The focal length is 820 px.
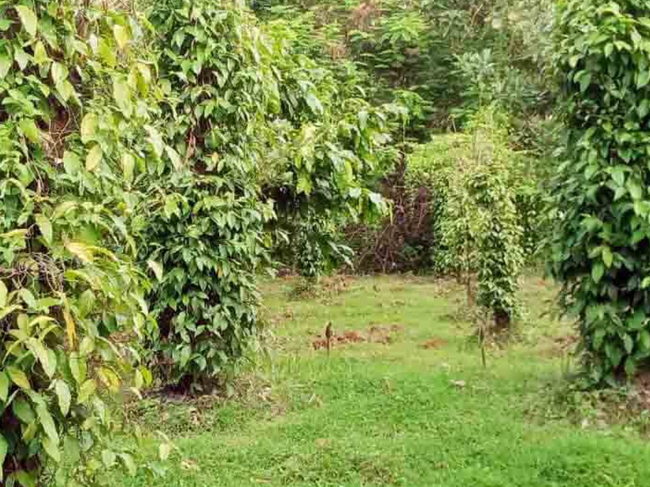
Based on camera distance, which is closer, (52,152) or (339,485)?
(52,152)

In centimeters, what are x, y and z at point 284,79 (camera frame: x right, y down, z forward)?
(-30, -121, 604)

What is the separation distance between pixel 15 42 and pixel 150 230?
2682mm

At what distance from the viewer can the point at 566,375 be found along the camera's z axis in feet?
17.3

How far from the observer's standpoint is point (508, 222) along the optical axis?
8126mm

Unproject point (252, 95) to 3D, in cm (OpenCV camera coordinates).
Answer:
(-46, -94, 524)

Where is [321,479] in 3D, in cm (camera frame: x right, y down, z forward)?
(-2, 114, 397)

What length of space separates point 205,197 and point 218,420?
137 cm

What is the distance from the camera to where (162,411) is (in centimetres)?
510

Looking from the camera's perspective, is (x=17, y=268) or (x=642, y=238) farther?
(x=642, y=238)

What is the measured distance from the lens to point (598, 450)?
13.8ft

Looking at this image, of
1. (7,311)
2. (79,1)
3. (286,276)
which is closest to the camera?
(7,311)

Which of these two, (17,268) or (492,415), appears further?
(492,415)

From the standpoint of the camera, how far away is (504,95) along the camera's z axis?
226 inches

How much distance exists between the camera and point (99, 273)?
101 inches

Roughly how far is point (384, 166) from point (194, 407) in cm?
326

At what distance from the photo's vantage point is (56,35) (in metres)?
2.63

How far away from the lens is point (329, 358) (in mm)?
6721

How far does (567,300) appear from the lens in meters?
5.18

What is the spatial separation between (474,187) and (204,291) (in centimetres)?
397

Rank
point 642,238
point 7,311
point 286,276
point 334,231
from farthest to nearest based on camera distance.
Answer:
1. point 286,276
2. point 334,231
3. point 642,238
4. point 7,311

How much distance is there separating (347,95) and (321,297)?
388cm

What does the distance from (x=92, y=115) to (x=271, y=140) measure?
3050 mm
